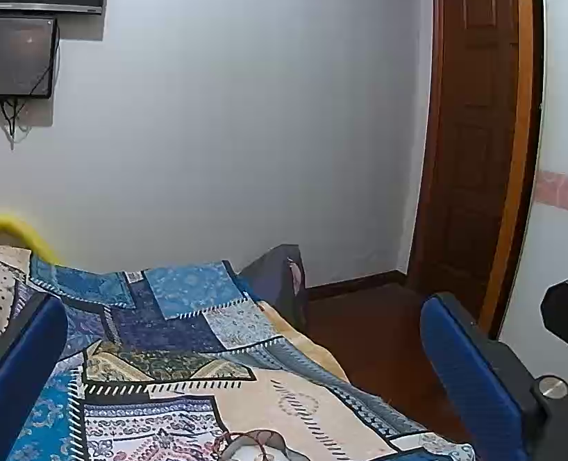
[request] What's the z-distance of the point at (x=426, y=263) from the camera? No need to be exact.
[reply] 2329 millimetres
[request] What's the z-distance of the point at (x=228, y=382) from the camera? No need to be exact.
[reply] 566 millimetres
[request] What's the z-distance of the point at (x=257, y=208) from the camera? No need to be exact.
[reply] 1888 millimetres
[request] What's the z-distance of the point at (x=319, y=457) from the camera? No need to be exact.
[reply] 438 millimetres
